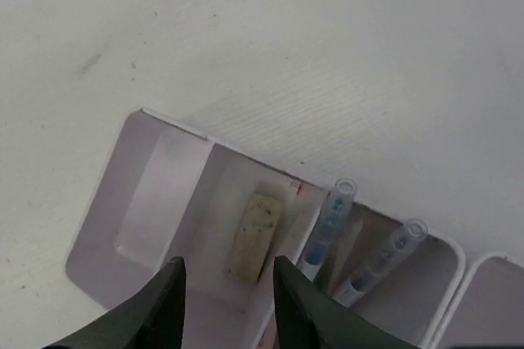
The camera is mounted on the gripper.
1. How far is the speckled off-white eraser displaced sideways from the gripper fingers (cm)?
1.8 centimeters right
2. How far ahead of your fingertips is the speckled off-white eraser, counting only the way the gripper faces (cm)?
approx. 8.6 centimeters
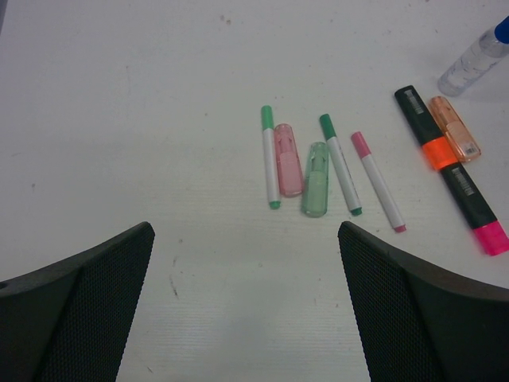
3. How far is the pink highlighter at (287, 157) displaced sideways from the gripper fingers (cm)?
4.1 centimeters right
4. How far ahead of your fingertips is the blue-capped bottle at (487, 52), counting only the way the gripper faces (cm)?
approx. 22.1 centimeters
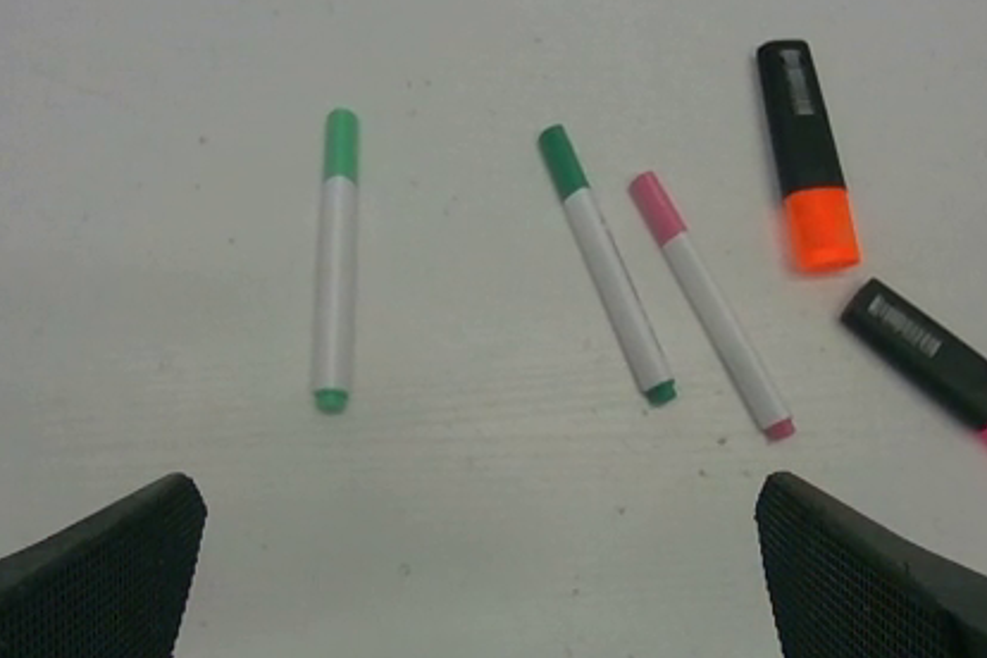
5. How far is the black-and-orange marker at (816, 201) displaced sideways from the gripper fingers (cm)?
13.3 centimeters right
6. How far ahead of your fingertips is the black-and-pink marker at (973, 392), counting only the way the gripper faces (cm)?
approx. 16.6 centimeters
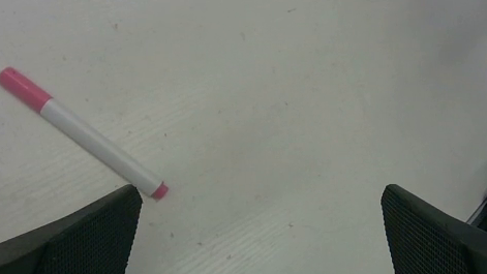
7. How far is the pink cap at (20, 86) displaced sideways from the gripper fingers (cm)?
14.7 centimeters left
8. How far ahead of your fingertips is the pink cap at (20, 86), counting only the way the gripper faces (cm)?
approx. 10.8 centimeters
